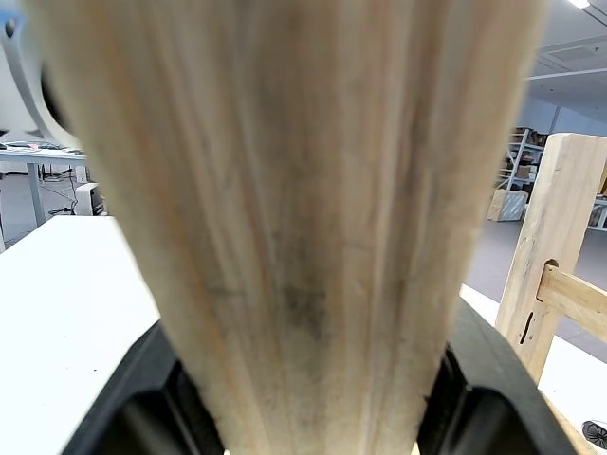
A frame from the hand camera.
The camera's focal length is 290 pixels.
So how far away from us is the spot at column 34, row 388 in this picture? Round it.
24 cm
Who's closer to the camera, the spot at column 52, row 349 or the spot at column 140, row 362?
the spot at column 140, row 362
how far away is the spot at column 407, row 427 from the camera in this shot
Round it.
6 cm
Which is at a greater distance from the camera, the spot at column 53, row 377 or the spot at column 226, row 433?
the spot at column 53, row 377
How far away from the viewer does the spot at column 576, row 399 sit? Round it.
28 cm
